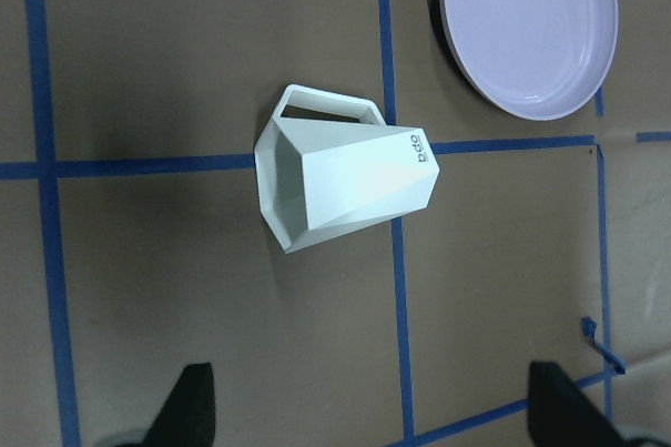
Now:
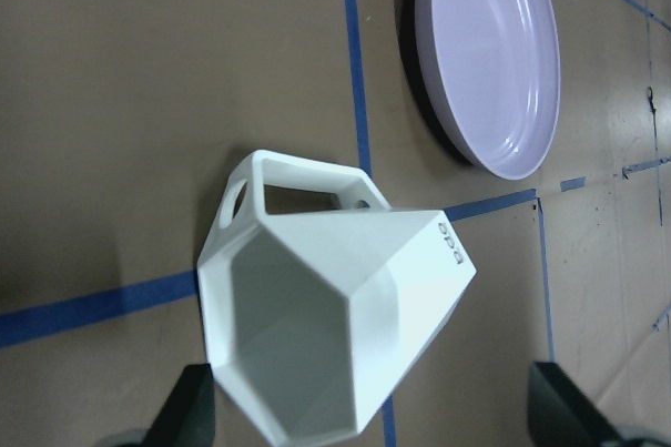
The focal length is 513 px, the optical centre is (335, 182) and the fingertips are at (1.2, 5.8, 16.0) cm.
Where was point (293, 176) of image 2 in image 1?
[320, 103]
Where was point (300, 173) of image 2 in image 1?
[324, 101]
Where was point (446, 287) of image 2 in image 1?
[401, 173]
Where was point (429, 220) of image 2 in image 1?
[402, 131]
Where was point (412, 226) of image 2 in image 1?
[383, 133]
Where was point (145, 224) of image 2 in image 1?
[225, 124]
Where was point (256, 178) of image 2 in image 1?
[283, 99]
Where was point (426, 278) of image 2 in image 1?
[380, 162]
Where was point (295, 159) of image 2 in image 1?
[319, 91]
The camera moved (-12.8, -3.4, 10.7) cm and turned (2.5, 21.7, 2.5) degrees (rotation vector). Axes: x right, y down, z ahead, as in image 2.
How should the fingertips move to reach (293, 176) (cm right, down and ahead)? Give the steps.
In image 1: (320, 103)
Lens distortion: small
Without the rotation = (320, 103) rotated by (-2.5, -21.7, -2.5) degrees = (111, 125)
Parallax in x = 111 - 293 = -182 px
Pixels from centre = 111 - 335 = -224 px
Depth = (focal length * move right - pixels from centre * move ahead) / parallax = (513 * (-12.8) - (-224) * 10.7) / (-182) = (-6566.4 - (-2396.8)) / (-182) = -4169.6 / (-182) = 22.9 cm
Right of the camera = (x - centre x) * depth / focal length = (293 - 335) * 22.9 / 513 = -1.9 cm
Down from the camera = (y - centre y) * depth / focal length = (176 - 182) * 22.9 / 513 = -0.3 cm
From the fingertips = (right, down, depth) - fingertips = (-1.9, -0.3, 22.9) - (1.2, 5.8, 16.0) = (-3.1, -6.1, 6.9) cm
Between the fingers? no
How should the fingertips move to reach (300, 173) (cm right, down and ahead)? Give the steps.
In image 1: (324, 101)
Lens distortion: small
Without the rotation = (324, 101) rotated by (-2.5, -21.7, -2.5) degrees = (115, 123)
Parallax in x = 115 - 300 = -185 px
Pixels from centre = 115 - 335 = -220 px
Depth = (focal length * move right - pixels from centre * move ahead) / parallax = (513 * (-12.8) - (-220) * 10.7) / (-185) = (-6566.4 - (-2354)) / (-185) = -4212.4 / (-185) = 22.8 cm
Right of the camera = (x - centre x) * depth / focal length = (300 - 335) * 22.8 / 513 = -1.6 cm
Down from the camera = (y - centre y) * depth / focal length = (173 - 182) * 22.8 / 513 = -0.4 cm
From the fingertips = (right, down, depth) - fingertips = (-1.6, -0.4, 22.8) - (1.2, 5.8, 16.0) = (-2.8, -6.2, 6.8) cm
Between the fingers? no
